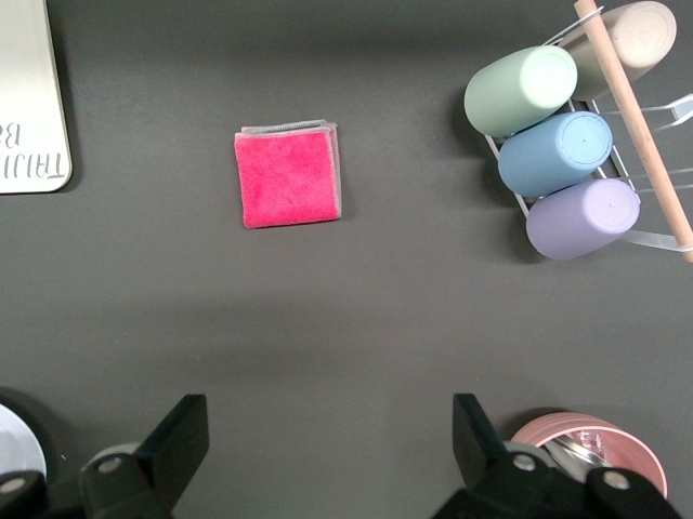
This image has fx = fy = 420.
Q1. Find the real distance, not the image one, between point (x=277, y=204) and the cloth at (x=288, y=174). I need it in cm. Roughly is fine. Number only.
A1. 4

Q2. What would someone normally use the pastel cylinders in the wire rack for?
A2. Holding drinks

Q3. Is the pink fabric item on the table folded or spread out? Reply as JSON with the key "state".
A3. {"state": "folded"}

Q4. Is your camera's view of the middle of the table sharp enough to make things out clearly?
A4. Yes, the middle of the table is reasonably sharp and evenly lit.

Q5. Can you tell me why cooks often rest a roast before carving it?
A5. To help it keep its juices

